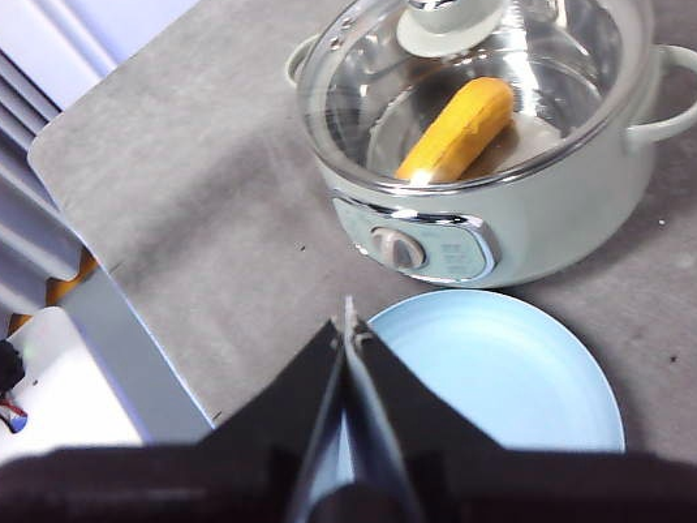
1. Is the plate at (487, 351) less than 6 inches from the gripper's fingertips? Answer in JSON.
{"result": false}
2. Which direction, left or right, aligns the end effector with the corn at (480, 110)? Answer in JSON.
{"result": "right"}
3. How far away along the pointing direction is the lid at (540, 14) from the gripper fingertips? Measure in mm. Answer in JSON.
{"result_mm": 363}
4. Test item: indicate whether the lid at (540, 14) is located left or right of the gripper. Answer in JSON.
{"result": "right"}
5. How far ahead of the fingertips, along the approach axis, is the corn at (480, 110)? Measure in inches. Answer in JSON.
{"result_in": 12.7}
